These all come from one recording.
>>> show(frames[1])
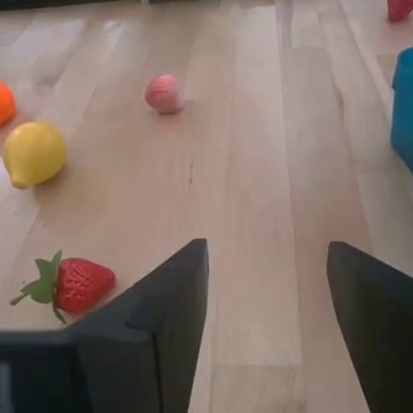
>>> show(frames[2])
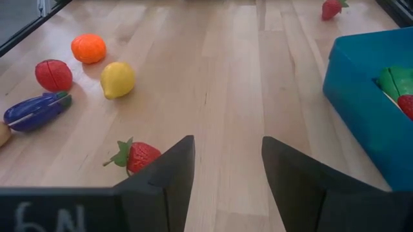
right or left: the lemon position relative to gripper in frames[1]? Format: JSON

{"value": "left"}

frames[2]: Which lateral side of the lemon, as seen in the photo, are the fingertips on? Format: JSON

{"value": "right"}

